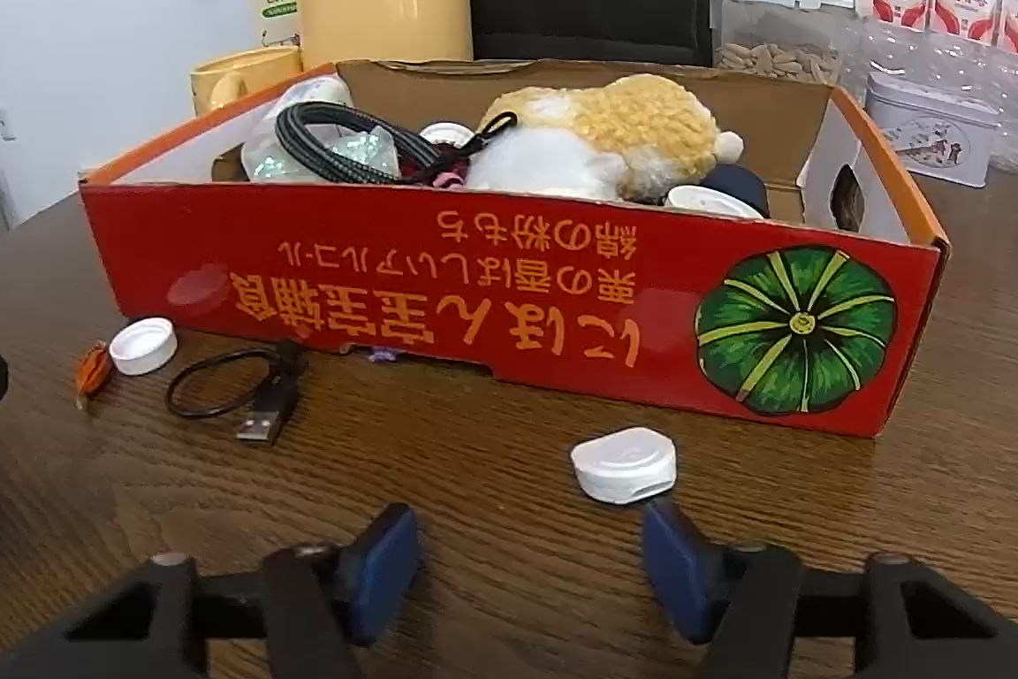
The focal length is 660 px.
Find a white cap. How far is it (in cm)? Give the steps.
Position in the image: (620, 468)
Edge pixels: (579, 480), (675, 452)
Apparent size = √((675 − 579)² + (480 − 452)²) = 100 px
Physical size ≈ 2.7 cm
Depth = focal length × physical size ÷ apparent size = 660 × 2.7 ÷ 100 = 17.8 cm
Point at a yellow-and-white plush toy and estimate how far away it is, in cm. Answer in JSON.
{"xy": [635, 137], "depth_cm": 24.5}
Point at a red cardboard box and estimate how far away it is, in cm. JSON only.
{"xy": [793, 320], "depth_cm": 17.7}
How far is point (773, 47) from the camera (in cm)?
42.5
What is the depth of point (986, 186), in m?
0.41
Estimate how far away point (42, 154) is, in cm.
114.2
